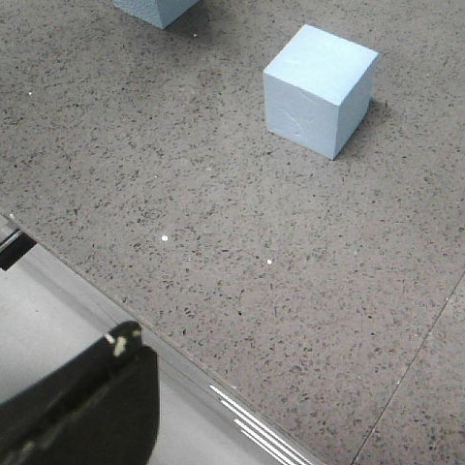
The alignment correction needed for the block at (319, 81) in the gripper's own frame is 0.2 inches to the right and 1.8 inches up.
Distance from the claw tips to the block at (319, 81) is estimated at 9.4 inches.
